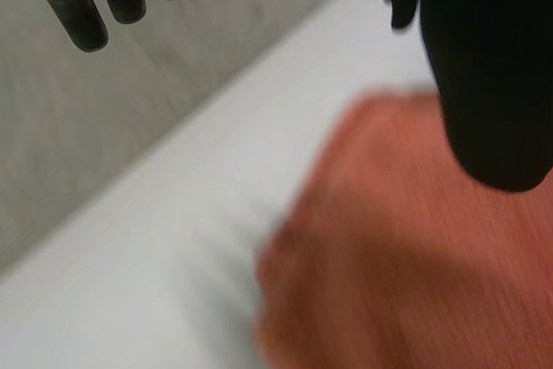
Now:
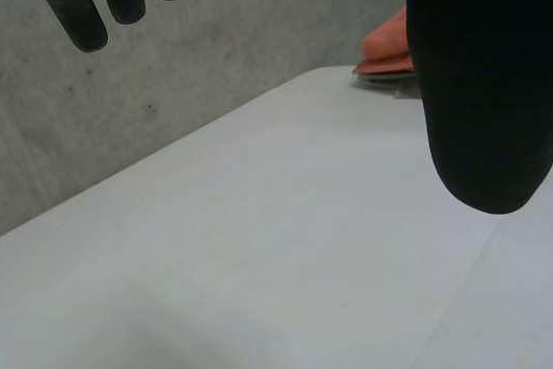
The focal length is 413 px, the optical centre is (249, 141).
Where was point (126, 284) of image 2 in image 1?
[272, 156]
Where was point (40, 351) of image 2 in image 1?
[212, 217]
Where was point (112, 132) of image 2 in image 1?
[225, 37]
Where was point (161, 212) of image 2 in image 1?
[289, 94]
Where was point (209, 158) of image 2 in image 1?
[325, 39]
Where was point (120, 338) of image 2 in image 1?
[279, 195]
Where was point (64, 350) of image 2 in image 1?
[232, 213]
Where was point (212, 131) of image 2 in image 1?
[321, 15]
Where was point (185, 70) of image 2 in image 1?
out of view
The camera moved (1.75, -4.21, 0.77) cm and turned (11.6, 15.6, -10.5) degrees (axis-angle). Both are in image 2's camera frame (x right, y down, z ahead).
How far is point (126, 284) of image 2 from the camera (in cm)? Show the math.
Match in image 1: (272, 156)
Lens distortion: small
Without the rotation = (272, 156) rotated by (-11.6, -15.6, 10.5) degrees = (146, 236)
Disparity in y = 236 - 284 = -48 px
Pixels from centre = 236 - 141 = 95 px
Depth = (focal length * move down - pixels from centre * move ahead) / disparity = (413 * (-4.21) - 95 * 0.77) / (-48) = (-1738.73 - 73.15) / (-48) = -1811.88 / (-48) = 37.7 cm
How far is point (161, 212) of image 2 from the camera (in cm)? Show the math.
Match in image 1: (289, 94)
Lens distortion: small
Without the rotation = (289, 94) rotated by (-11.6, -15.6, 10.5) degrees = (176, 176)
Disparity in y = 176 - 212 = -36 px
Pixels from centre = 176 - 141 = 35 px
Depth = (focal length * move down - pixels from centre * move ahead) / disparity = (413 * (-4.21) - 35 * 0.77) / (-36) = (-1738.73 - 26.95) / (-36) = -1765.68 / (-36) = 49.0 cm
